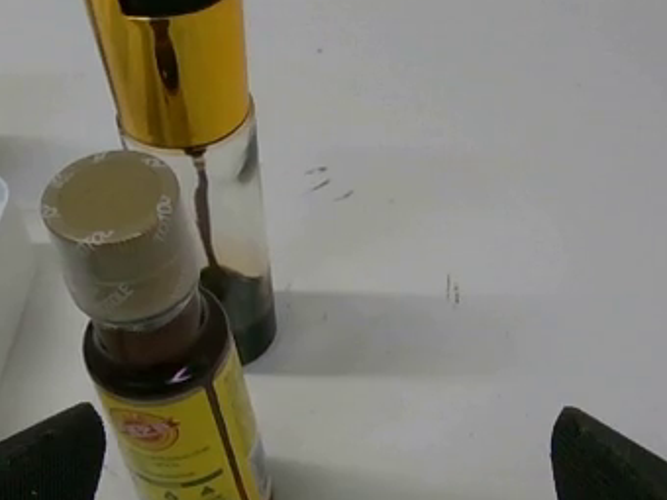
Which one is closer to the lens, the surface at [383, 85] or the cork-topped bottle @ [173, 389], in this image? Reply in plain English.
The cork-topped bottle @ [173, 389], I think.

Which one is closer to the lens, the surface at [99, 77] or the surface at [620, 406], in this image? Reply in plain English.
The surface at [620, 406], I think.

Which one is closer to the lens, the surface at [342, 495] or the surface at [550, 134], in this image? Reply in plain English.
The surface at [342, 495], I think.

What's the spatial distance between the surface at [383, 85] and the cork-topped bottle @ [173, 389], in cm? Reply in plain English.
About 28.7 centimeters, straight-line.

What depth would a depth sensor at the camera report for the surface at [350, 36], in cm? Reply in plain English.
Close to 46.1 centimeters.

